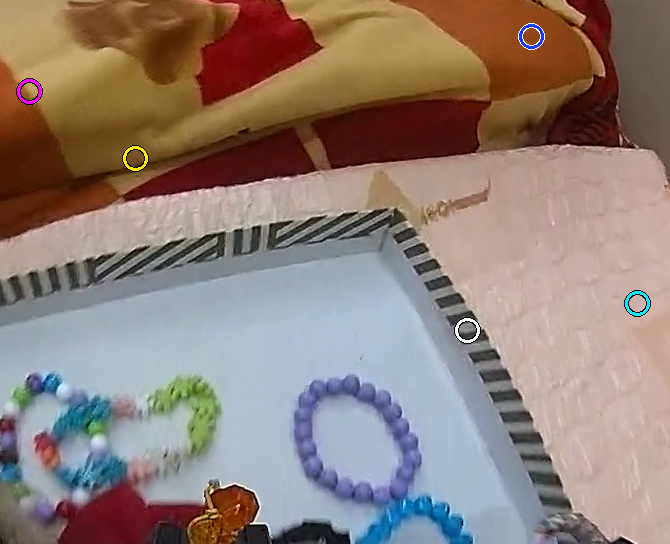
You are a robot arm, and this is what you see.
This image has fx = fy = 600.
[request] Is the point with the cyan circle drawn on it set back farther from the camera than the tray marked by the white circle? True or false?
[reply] True.
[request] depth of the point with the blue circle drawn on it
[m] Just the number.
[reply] 0.421
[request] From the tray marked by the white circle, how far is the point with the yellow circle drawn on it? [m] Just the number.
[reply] 0.210
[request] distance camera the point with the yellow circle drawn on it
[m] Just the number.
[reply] 0.337
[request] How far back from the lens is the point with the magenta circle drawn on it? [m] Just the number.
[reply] 0.278
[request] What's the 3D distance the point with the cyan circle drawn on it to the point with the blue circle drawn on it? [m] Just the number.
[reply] 0.210
